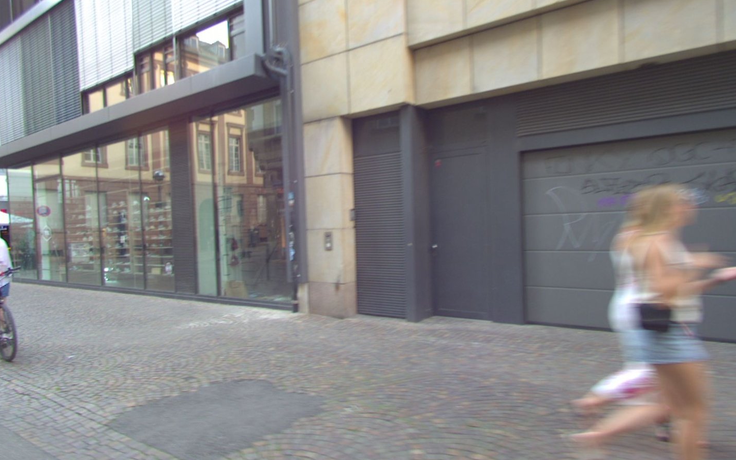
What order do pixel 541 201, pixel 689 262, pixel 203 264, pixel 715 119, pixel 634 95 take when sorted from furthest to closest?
1. pixel 203 264
2. pixel 541 201
3. pixel 634 95
4. pixel 715 119
5. pixel 689 262

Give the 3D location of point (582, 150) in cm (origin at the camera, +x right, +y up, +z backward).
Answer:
(269, 98, -680)

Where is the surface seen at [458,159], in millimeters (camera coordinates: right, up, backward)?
(1295, 993, -7671)

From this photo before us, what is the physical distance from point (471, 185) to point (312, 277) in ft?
9.49

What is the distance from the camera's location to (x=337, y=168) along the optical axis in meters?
8.06

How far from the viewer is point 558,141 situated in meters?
6.86

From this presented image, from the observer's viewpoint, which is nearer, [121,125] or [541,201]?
[541,201]

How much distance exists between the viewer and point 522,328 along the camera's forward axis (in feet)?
23.0

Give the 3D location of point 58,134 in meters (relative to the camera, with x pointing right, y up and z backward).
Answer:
(-7.74, 2.34, -12.35)

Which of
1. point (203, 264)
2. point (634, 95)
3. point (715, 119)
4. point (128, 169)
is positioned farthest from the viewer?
point (128, 169)

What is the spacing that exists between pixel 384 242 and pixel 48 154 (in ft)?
37.4

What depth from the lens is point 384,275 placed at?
8.02 m

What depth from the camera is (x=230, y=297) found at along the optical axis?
9890mm

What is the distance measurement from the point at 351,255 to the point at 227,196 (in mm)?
3512

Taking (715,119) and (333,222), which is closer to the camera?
(715,119)

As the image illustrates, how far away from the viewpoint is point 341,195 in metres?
8.06

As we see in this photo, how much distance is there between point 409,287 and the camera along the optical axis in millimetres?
7778

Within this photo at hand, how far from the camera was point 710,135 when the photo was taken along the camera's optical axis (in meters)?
6.06

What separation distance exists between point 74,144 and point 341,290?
9288 millimetres

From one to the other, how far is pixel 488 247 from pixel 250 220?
6.21 m

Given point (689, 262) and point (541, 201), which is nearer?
point (689, 262)

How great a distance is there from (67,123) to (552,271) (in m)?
12.8

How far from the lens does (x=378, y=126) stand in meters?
8.06
